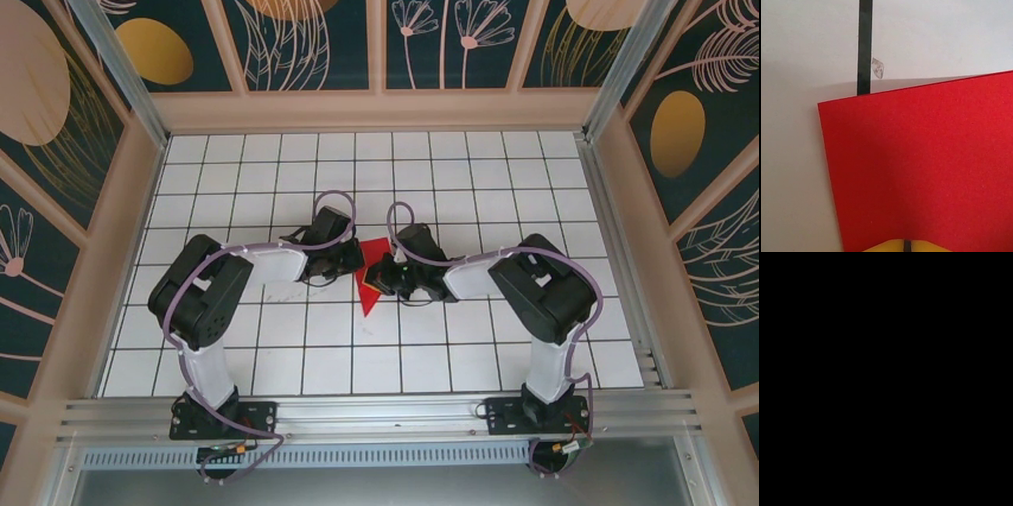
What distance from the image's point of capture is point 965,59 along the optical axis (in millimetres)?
103

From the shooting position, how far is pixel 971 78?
0.103 metres

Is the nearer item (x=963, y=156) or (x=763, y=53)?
(x=763, y=53)

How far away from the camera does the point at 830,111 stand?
0.083 meters

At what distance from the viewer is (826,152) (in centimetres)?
8.3

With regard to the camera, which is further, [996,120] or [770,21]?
[996,120]

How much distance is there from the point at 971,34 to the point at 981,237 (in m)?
0.071

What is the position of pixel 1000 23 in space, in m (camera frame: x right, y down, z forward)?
(0.040, -0.036, 0.109)

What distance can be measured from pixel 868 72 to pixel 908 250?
0.050m

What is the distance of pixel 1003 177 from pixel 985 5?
0.200ft

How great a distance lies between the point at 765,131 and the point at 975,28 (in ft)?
0.243

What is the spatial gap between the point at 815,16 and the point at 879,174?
0.046 metres

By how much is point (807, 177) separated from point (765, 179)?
1.0 cm

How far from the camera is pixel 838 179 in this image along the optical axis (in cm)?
8.4

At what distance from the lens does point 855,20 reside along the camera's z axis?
0.285 feet

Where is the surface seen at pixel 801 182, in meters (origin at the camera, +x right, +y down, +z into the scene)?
(-0.022, 0.015, 0.081)

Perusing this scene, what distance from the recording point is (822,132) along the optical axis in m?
0.083

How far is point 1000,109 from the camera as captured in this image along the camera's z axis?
0.108 meters

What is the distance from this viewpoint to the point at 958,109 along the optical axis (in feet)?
0.328

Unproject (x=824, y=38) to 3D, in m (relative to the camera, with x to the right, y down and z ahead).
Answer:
(-0.016, -0.023, 0.083)

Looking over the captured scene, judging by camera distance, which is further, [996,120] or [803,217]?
[996,120]
